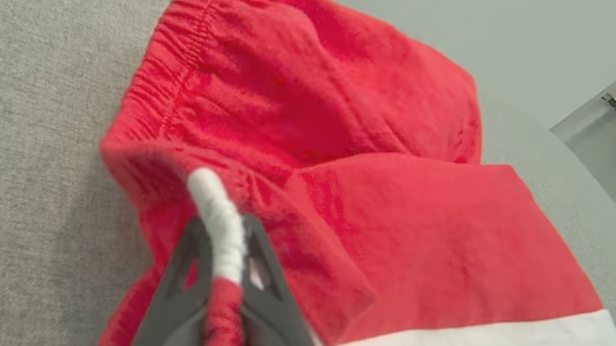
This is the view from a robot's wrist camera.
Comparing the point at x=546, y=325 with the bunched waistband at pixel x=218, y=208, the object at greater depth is the point at x=546, y=325.
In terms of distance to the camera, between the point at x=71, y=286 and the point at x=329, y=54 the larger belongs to the point at x=329, y=54.
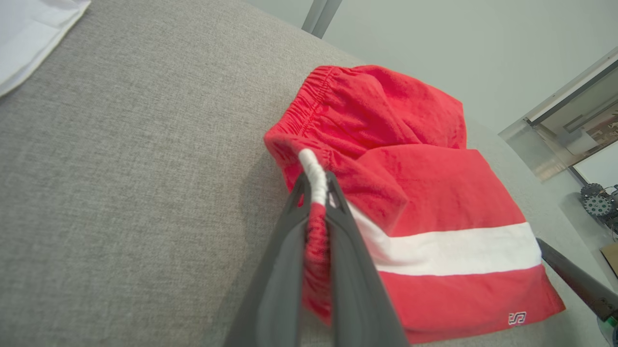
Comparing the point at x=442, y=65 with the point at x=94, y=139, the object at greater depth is the point at x=442, y=65.
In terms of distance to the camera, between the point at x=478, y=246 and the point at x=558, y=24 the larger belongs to the point at x=558, y=24.
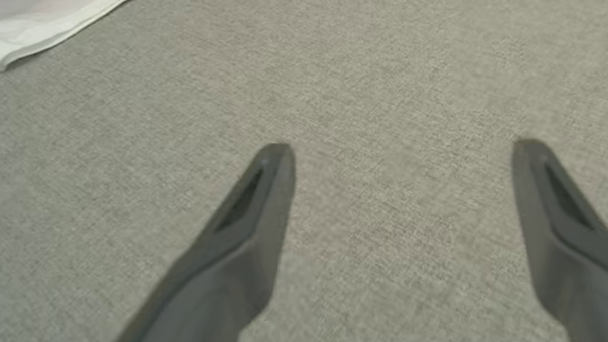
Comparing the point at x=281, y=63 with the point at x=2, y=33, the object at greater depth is the point at x=2, y=33.
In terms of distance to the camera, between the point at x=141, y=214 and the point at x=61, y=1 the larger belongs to the point at x=61, y=1.
